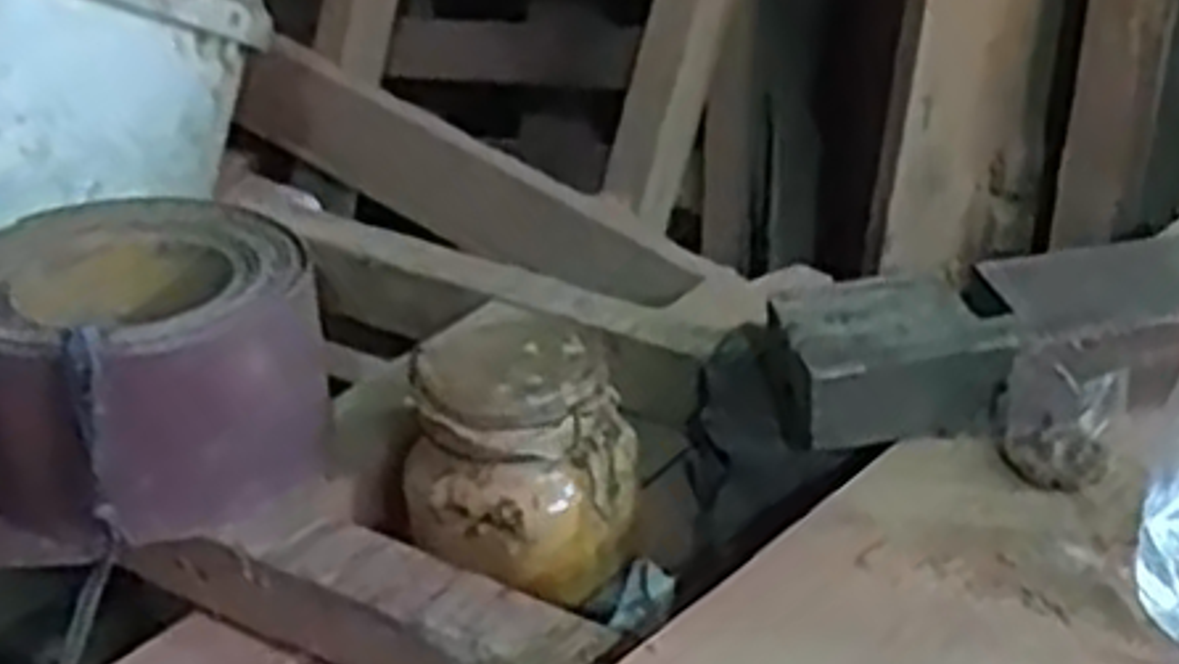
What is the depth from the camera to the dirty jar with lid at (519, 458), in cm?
78.1
